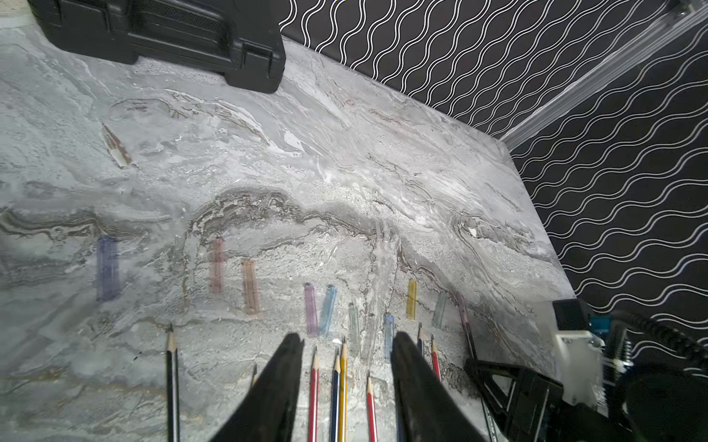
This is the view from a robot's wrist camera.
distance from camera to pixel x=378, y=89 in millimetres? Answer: It's roughly 512 mm from the lens.
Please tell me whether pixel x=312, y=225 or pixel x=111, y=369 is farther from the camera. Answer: Pixel x=312, y=225 is the more distant one.
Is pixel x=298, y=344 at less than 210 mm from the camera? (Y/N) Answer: Y
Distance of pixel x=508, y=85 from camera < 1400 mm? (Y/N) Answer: Y
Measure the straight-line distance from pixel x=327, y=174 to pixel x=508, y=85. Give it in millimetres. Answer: My estimate is 549 mm.
